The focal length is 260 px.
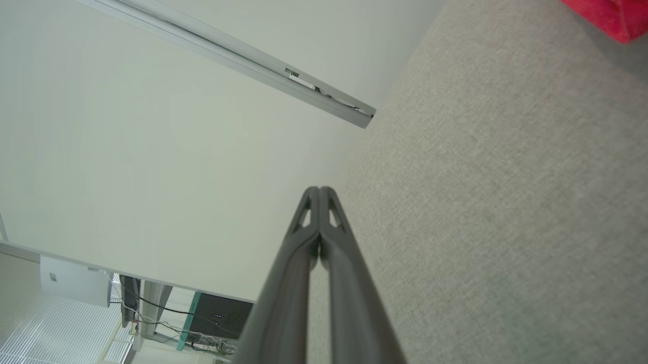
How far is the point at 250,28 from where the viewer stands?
1.879 ft

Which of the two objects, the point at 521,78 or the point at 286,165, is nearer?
the point at 521,78

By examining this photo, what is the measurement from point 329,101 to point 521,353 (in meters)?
0.643

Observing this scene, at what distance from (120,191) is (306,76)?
0.702 m

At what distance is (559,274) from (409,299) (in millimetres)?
97

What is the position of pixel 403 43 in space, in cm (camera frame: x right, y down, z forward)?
(18.8, -32.8, 59.4)

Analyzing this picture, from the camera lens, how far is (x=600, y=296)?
0.100m

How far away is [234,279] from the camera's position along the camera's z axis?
3.536ft

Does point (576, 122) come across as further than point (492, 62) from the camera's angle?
No

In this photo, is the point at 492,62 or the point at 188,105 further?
the point at 188,105

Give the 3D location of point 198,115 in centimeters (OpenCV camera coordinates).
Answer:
(-34.2, -18.2, 68.3)

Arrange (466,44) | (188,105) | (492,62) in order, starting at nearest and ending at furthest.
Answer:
(492,62) → (466,44) → (188,105)

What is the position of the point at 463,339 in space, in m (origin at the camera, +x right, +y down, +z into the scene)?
(0.081, 0.091, 0.145)

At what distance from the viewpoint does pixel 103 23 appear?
0.553 metres

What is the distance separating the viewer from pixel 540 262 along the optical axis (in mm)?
124

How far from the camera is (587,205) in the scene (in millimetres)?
114

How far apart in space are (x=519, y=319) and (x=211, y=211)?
2.909ft

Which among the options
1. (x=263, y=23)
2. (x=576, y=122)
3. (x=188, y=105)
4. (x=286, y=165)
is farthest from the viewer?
(x=286, y=165)

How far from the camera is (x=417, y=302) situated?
7.10 inches

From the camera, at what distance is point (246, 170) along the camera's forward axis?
0.782m

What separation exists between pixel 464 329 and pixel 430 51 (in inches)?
11.26

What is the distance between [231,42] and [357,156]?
0.445m

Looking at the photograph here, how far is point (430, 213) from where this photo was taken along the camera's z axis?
0.652ft
